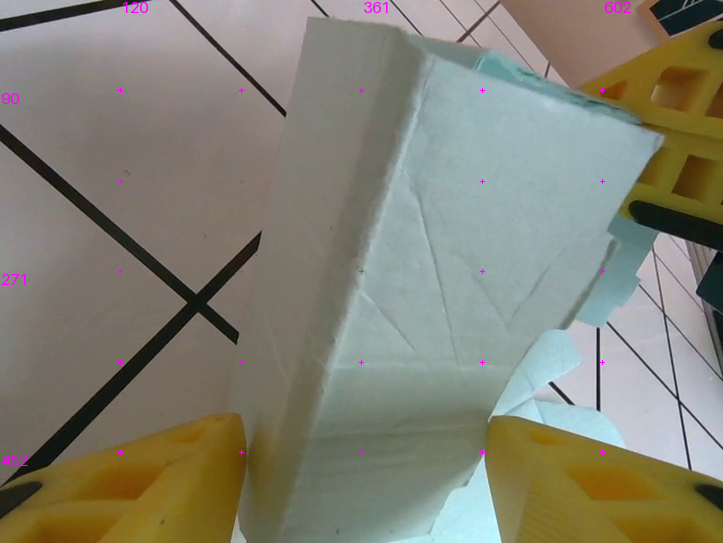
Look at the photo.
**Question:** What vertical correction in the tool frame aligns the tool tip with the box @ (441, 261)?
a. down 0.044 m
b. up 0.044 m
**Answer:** b.

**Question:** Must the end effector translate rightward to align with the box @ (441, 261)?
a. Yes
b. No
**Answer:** a.

